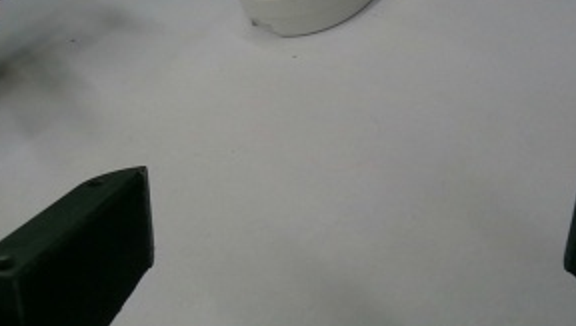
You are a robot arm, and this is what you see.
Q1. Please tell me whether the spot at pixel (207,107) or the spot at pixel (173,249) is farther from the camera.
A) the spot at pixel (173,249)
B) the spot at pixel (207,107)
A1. B)

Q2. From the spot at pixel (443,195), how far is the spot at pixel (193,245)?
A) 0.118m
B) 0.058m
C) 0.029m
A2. A)

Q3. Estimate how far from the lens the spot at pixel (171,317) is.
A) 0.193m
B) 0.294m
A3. A)

